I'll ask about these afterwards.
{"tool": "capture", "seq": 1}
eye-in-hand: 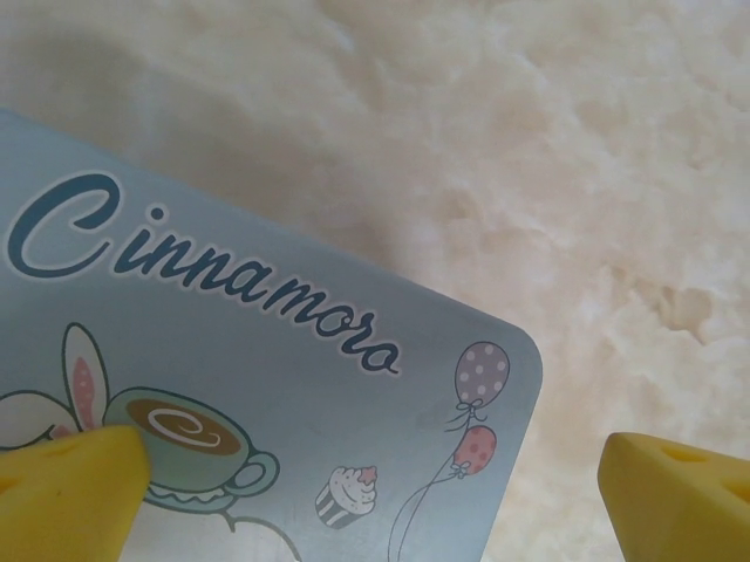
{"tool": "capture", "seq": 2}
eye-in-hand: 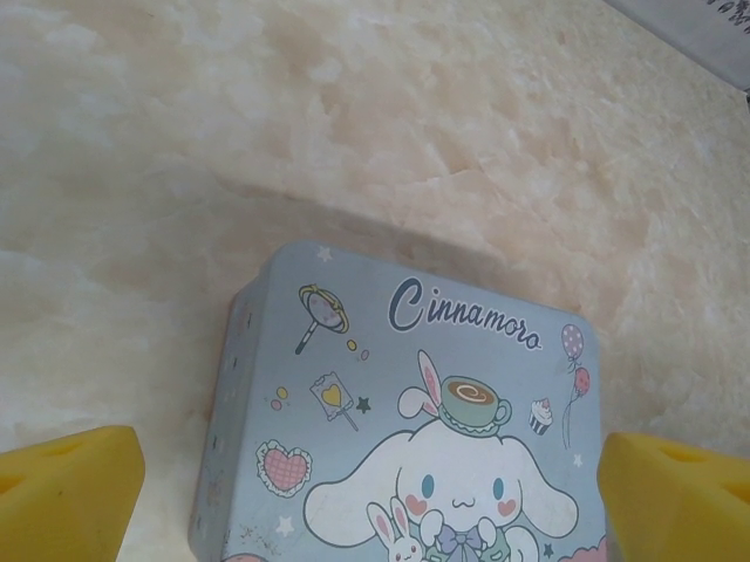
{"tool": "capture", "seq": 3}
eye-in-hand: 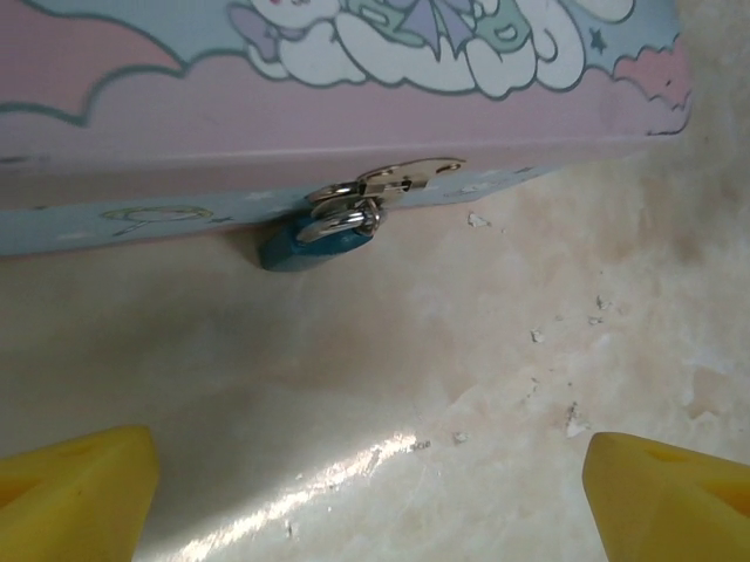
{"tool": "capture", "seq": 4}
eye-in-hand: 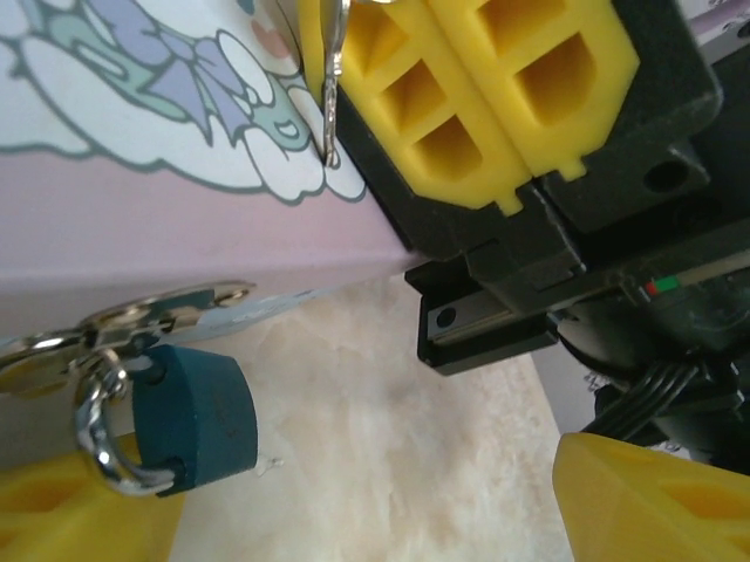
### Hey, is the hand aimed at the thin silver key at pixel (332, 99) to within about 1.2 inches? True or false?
false

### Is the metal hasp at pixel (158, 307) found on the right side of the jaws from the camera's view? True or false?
false

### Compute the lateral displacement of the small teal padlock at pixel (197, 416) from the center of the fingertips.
left 1.1 inches

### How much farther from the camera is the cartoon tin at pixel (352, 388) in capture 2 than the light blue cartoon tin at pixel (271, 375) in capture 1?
2.6 inches

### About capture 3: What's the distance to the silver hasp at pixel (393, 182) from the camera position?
3.5 inches

